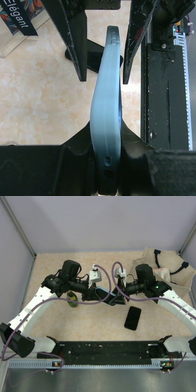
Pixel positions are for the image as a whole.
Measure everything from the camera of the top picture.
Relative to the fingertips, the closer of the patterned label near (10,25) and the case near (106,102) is the case.
